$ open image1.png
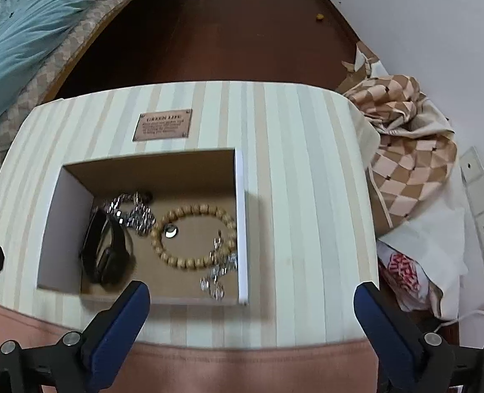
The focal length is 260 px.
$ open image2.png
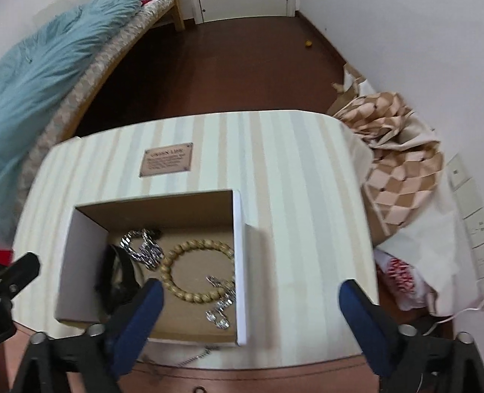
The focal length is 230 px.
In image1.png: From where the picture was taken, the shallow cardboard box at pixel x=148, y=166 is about 22 cm away.
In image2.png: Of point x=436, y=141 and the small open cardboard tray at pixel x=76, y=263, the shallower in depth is the small open cardboard tray at pixel x=76, y=263.
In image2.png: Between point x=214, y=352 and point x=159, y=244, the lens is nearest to point x=214, y=352.
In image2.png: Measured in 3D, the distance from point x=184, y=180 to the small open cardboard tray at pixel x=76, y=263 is 16 cm.
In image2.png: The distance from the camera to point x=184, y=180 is 29 cm.
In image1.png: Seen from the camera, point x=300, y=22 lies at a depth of 128 cm.
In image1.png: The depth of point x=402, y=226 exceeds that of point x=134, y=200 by 30 cm.
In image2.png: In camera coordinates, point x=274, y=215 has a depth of 25 cm.
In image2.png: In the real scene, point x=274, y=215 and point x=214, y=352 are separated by 16 cm, point to point.
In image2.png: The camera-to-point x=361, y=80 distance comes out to 72 cm.
